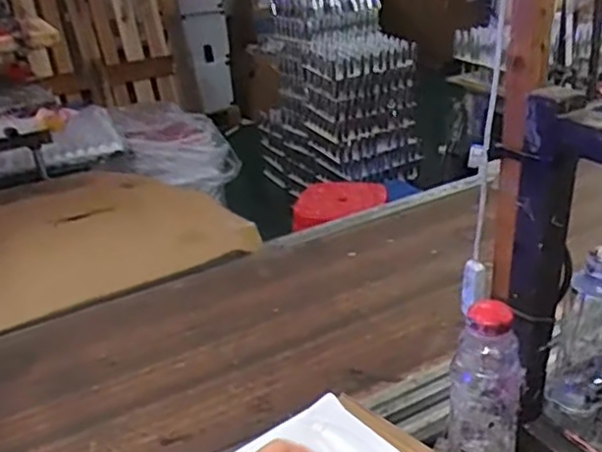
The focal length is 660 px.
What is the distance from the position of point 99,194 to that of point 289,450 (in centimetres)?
111.0

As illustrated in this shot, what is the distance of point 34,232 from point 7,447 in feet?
2.119

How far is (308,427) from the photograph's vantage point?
700 mm

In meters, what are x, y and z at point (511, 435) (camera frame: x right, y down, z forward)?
(0.200, 0.200, 0.602)

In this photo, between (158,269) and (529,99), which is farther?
(158,269)

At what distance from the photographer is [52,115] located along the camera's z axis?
2245 mm

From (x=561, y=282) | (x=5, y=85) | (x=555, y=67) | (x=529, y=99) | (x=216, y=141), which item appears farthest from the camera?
(x=216, y=141)

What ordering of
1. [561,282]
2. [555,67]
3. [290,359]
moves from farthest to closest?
[555,67], [290,359], [561,282]

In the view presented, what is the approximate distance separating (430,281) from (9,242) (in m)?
0.850

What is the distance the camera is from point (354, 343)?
3.163ft

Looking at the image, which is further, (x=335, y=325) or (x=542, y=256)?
(x=335, y=325)

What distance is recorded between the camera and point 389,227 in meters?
1.338

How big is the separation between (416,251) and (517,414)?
2.077 ft

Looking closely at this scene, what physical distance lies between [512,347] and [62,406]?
63.5 cm

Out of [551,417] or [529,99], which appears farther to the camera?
[551,417]

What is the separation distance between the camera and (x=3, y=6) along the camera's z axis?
1.614 m

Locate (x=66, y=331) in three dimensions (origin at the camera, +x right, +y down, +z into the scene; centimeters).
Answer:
(-38.8, 17.8, 109.5)

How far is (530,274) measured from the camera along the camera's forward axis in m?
0.561

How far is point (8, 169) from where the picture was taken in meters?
1.797

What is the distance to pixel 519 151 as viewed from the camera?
54.4 centimetres

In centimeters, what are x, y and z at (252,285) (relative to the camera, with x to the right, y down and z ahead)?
(-8.3, 10.6, 114.4)

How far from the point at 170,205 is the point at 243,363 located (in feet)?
1.798

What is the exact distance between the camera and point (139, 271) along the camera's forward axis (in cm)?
124.9
